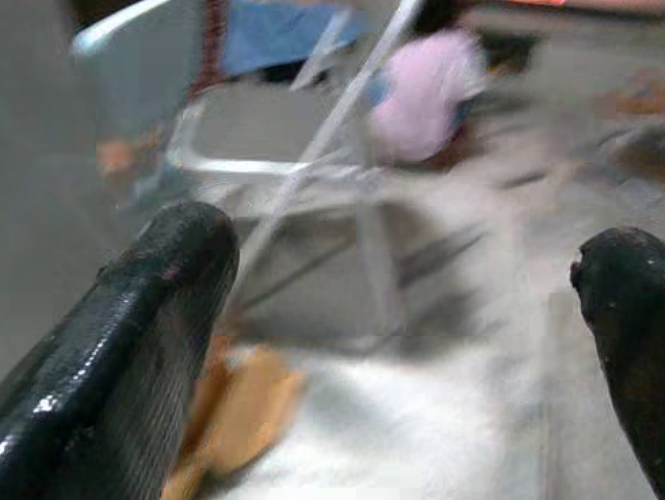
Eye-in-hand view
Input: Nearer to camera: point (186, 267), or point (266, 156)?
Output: Point (186, 267)
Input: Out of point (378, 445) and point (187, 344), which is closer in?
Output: Point (187, 344)
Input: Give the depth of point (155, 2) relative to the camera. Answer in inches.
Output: 35.9 inches
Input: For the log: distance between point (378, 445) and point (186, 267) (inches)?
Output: 38.2 inches
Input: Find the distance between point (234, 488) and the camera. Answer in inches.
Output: 36.7 inches
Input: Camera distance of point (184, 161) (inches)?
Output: 37.2 inches
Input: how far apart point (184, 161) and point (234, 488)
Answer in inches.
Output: 21.7 inches
